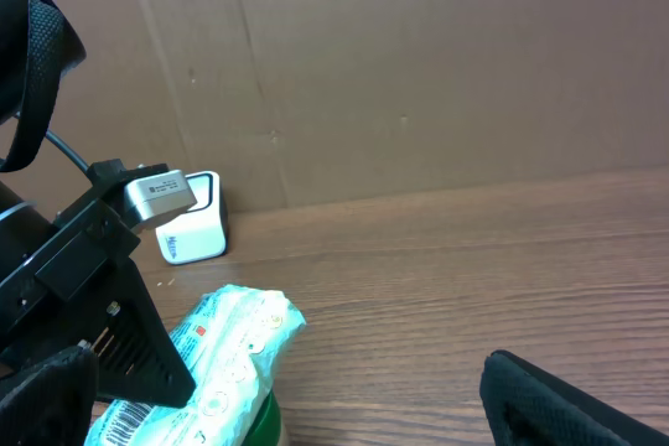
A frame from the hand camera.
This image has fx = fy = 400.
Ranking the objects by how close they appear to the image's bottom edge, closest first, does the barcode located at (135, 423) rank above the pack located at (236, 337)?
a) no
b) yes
b
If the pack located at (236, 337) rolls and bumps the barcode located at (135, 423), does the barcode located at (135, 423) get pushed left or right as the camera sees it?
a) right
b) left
b
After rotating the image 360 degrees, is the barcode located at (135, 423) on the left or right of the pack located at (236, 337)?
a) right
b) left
b
